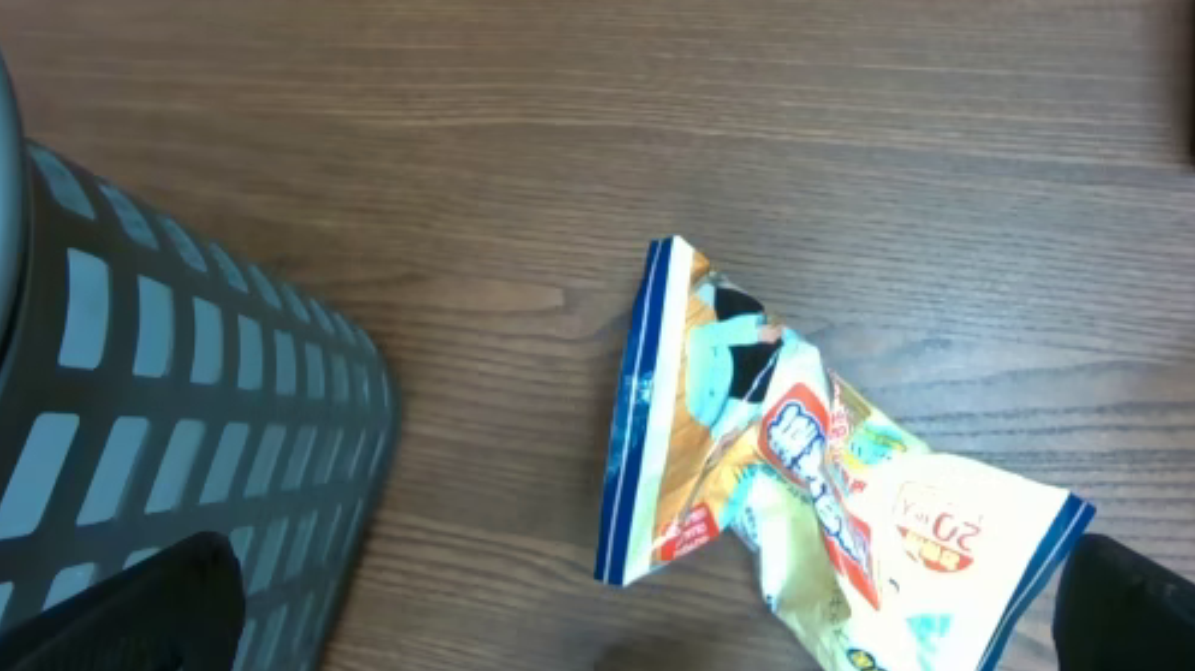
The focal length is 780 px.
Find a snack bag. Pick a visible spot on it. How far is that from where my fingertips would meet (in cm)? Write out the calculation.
Where the fingertips would meet: pixel (629, 579), depth ~ 9.5 cm
Snack bag: pixel (912, 542), depth ~ 31.5 cm
Ahead = object depth - fingertip depth = 31.5 - 9.5 = 22.0 cm
Right of the fingertips ~ 11.2 cm
Down from the fingertips ~ 6.3 cm
Straight-line distance = sqrt(ahead**2 + right**2 + down**2) = sqrt(22.0**2 + 11.2**2 + 6.3**2) = 25.5 cm
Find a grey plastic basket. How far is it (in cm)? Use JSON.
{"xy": [128, 400], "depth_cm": 18.4}
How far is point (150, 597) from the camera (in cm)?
7.4
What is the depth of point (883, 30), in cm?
40.0
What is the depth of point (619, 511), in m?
0.29
